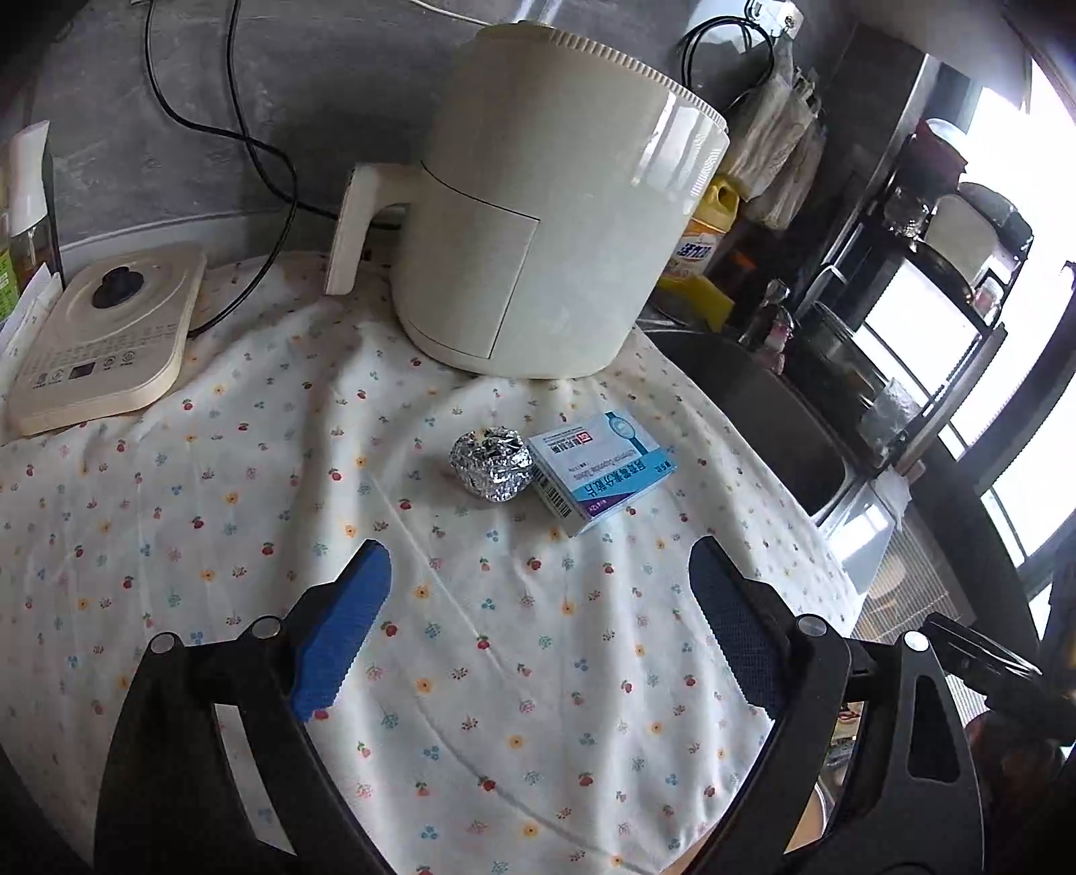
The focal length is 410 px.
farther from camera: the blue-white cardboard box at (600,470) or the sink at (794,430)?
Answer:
the sink
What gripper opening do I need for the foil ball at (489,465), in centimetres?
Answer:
4 cm
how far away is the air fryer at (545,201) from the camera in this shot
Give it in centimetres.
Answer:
22 cm
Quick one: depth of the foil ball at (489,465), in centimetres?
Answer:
23 cm
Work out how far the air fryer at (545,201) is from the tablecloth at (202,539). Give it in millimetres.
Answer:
272 mm
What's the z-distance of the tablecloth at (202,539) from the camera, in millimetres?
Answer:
158 mm
